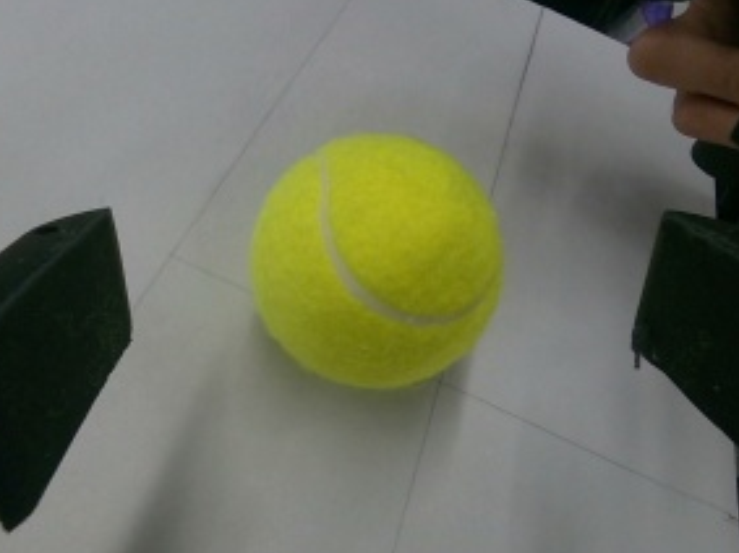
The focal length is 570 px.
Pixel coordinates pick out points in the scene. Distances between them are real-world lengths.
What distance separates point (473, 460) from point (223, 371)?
0.078 metres

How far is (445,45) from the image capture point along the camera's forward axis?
10.94 inches

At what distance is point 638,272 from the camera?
9.23 inches

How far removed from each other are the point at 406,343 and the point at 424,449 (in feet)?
0.173

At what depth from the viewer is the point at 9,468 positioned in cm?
6.1

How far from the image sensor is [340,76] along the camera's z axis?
0.795ft

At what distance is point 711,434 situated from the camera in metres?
0.202

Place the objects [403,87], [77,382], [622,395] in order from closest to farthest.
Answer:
[77,382]
[622,395]
[403,87]

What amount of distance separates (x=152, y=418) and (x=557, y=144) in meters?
0.208

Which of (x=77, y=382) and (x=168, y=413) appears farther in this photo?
(x=168, y=413)

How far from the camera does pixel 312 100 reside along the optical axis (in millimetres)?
230

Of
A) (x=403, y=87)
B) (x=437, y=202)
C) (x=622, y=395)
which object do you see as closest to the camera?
(x=437, y=202)

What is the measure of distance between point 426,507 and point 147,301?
0.099 meters

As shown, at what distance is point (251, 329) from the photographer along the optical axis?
16.8 centimetres

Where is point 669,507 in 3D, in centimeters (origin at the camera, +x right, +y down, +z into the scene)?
(9.5, 7.3, 18.0)

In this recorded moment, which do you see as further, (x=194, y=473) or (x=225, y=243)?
(x=225, y=243)

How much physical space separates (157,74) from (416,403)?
154 millimetres

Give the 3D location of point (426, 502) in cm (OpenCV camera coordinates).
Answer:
(1.6, 6.3, 15.7)

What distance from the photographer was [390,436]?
164 millimetres

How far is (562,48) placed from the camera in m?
0.309

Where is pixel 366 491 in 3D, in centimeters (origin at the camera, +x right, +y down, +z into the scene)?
(-0.1, 5.9, 15.3)

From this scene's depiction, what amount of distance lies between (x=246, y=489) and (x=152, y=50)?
0.169 meters

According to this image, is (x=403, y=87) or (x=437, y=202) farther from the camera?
(x=403, y=87)
